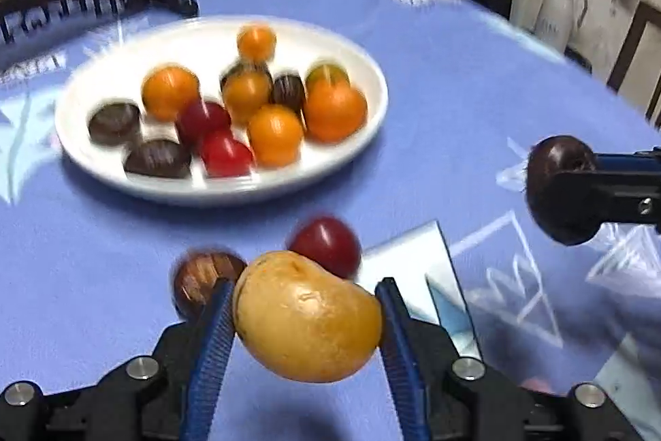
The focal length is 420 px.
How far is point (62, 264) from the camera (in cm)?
21.5
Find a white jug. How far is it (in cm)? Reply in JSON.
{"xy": [562, 18], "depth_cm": 119.5}
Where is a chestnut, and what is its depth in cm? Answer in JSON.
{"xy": [559, 191], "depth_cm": 13.4}
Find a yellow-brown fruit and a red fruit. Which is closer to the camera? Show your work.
Yellow-brown fruit: at (307, 317), depth ≈ 9.9 cm
Red fruit: at (325, 246), depth ≈ 19.9 cm
Depths: 9.9 < 19.9
Closer to the camera: yellow-brown fruit
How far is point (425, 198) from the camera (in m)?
0.275
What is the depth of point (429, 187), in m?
0.283
